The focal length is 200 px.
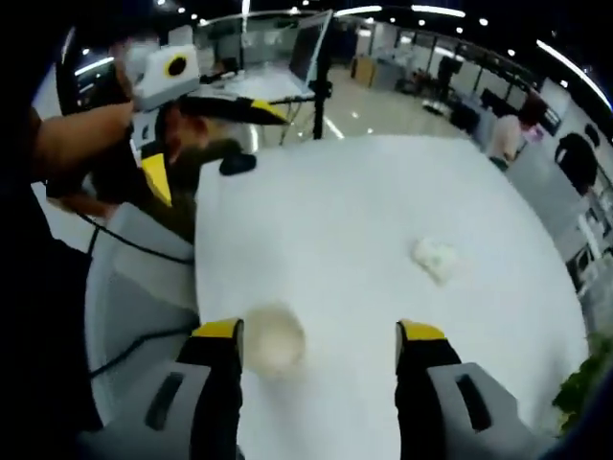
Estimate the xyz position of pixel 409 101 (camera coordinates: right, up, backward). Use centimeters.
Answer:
(219.3, 312.2, -369.9)

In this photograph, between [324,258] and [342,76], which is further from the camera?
[342,76]

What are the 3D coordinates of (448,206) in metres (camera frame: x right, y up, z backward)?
(0.341, 0.069, -0.444)

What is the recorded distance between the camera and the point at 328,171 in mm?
482

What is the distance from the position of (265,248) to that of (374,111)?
140.27 inches

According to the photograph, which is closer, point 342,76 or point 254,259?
point 254,259

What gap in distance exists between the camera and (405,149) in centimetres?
59.4

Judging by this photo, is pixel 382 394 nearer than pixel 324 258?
Yes

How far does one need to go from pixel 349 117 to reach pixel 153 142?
3153 millimetres

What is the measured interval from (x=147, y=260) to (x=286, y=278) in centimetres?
23.0

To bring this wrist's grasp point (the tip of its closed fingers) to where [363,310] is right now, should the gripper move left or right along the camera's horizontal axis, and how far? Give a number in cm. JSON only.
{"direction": "right", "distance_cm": 6.0}

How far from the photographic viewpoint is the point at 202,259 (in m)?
0.322

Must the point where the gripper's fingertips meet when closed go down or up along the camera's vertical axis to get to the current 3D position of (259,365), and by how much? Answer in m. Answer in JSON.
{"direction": "down", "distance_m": 0.063}

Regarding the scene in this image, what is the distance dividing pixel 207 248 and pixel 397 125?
3.314m

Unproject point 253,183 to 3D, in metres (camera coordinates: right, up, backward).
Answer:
(-0.145, 0.114, -0.443)

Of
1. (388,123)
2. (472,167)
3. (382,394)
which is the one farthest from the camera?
(388,123)

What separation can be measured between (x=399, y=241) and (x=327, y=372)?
26.7 cm

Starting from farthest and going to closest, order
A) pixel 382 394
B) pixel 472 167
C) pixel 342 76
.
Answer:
pixel 342 76, pixel 472 167, pixel 382 394

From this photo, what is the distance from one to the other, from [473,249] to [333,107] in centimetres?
330.9

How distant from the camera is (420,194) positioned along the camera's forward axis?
45.9 centimetres

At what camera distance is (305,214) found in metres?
0.394

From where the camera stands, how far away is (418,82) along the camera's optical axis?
3725 mm

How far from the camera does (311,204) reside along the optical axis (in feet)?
1.351

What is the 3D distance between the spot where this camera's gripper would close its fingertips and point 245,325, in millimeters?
96

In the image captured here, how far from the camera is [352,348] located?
10.00 inches

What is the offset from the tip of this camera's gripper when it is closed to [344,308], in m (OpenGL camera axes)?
(0.030, -0.058, -0.163)

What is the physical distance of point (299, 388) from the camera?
8.46 inches
